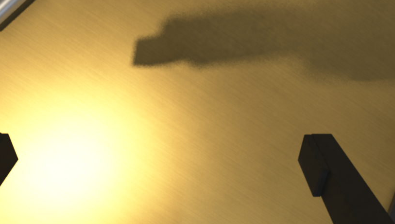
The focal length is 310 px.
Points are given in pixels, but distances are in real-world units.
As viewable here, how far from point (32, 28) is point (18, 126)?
0.163 feet

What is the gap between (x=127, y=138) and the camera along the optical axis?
155mm

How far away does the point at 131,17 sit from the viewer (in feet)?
0.466

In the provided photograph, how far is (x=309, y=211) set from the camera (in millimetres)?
155

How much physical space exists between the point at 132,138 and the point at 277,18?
0.089 meters

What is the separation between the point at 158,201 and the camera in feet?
0.527

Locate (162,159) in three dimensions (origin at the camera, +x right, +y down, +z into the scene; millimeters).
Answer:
(-17, 24, 155)

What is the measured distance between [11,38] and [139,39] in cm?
6.2

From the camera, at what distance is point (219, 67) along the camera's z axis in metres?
0.144

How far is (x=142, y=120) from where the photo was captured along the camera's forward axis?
15.2cm

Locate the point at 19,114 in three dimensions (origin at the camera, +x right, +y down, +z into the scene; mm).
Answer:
(-90, 1, 156)

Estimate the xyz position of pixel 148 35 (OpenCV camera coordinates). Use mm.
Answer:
(-23, -35, 143)

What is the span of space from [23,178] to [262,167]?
0.408ft

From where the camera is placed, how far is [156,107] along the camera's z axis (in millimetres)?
150

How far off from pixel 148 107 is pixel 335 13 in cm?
9.4

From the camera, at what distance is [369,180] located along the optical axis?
149 millimetres

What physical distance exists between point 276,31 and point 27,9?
0.116 m

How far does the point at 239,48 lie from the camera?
141 millimetres
